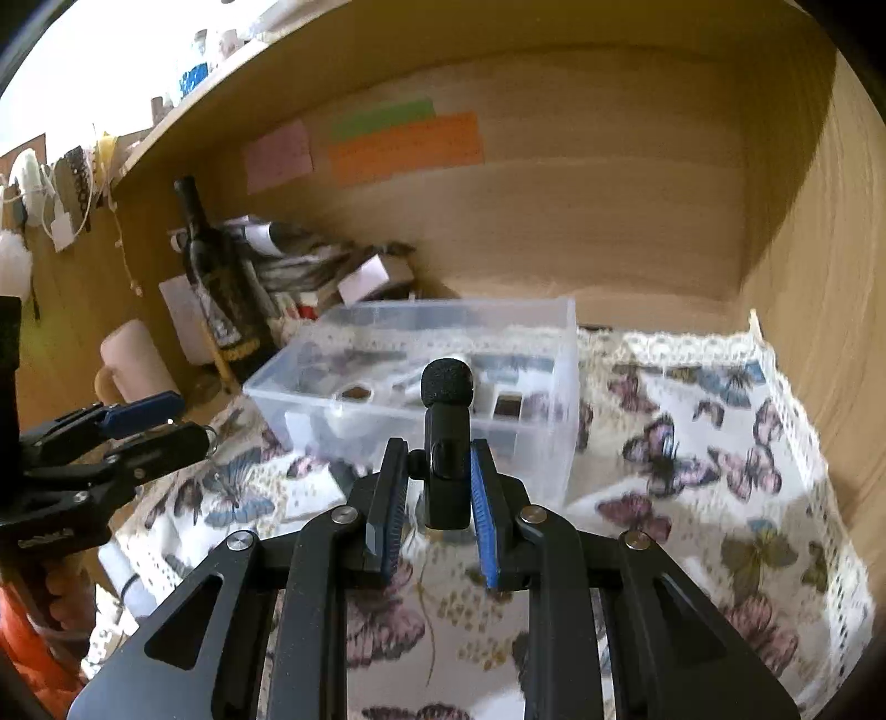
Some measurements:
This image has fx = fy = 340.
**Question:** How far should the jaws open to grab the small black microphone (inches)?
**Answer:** 0.6 inches

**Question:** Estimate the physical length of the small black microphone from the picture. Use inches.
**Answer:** 2.4 inches

